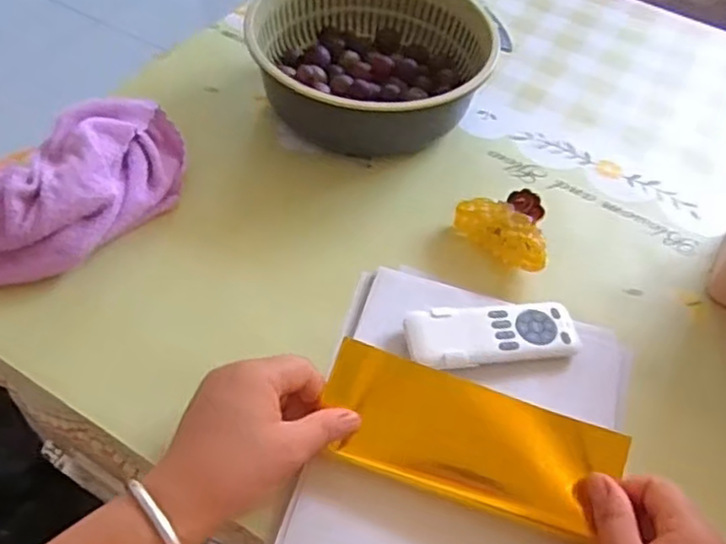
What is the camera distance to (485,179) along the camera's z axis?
1.982 feet

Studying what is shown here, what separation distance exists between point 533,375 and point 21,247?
37.4 centimetres

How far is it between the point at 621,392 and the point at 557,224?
0.17 m

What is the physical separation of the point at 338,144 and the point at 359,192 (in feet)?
0.18

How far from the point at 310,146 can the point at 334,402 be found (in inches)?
11.42

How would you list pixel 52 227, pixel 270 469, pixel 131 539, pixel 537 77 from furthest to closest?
pixel 537 77
pixel 52 227
pixel 270 469
pixel 131 539

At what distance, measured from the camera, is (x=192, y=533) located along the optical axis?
13.16 inches

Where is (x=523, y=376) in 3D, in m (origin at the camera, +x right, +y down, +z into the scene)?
(0.112, 0.073, 0.468)

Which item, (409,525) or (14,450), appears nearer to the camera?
(409,525)

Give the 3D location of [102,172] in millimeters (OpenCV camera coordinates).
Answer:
(-198, -76, 509)

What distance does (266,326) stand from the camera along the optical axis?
0.52 meters

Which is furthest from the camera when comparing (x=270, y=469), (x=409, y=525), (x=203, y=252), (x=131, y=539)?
(x=203, y=252)

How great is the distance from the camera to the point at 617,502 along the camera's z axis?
0.37 meters

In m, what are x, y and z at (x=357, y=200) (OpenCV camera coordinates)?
(-0.005, -0.062, 0.588)

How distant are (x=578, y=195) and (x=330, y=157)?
228 mm

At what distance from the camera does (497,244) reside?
53.7 cm

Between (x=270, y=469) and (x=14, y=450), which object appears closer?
(x=270, y=469)

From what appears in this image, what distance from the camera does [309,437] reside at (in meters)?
0.38

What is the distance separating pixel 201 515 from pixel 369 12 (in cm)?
53.2

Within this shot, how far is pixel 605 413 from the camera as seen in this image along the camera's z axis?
0.46 metres

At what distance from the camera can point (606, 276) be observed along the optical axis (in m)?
0.56

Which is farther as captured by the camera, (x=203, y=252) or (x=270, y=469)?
(x=203, y=252)

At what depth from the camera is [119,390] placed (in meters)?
0.46
